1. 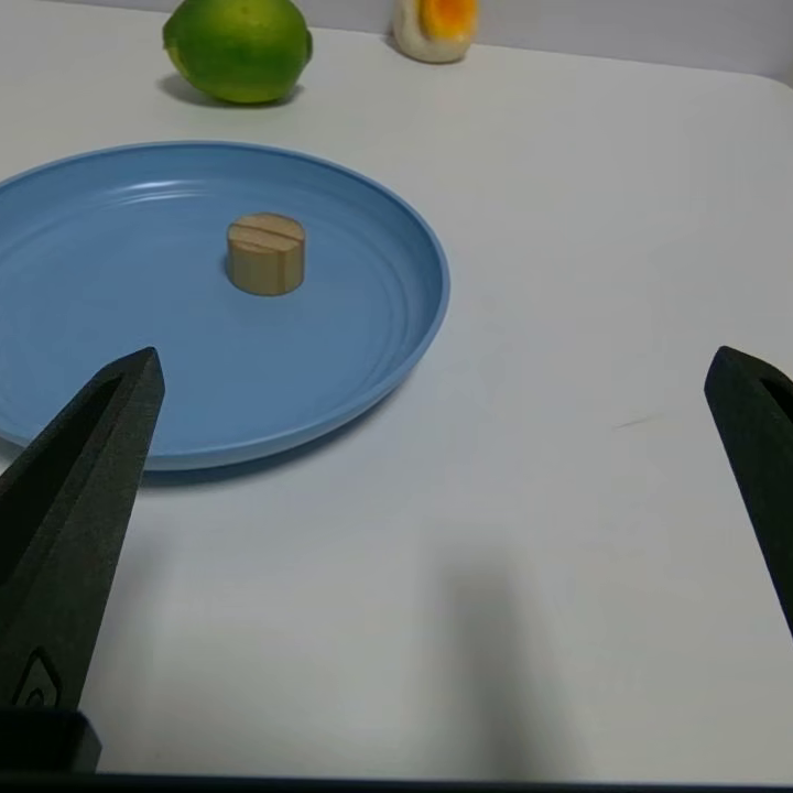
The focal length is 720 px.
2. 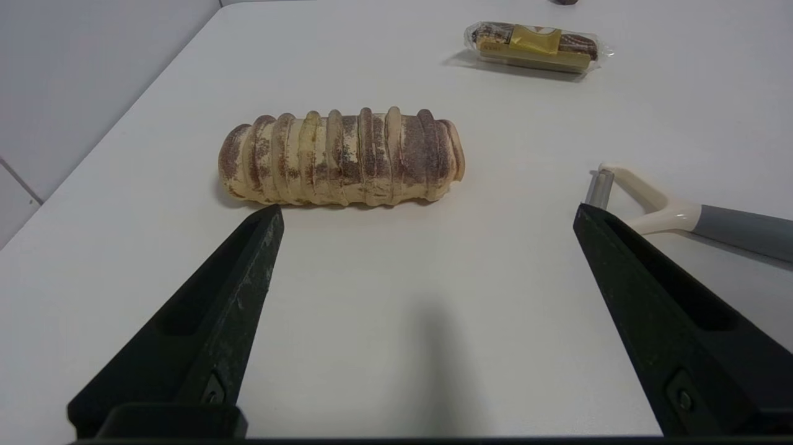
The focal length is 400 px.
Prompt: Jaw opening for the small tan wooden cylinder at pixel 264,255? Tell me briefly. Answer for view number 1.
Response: Something like 3.1 centimetres.

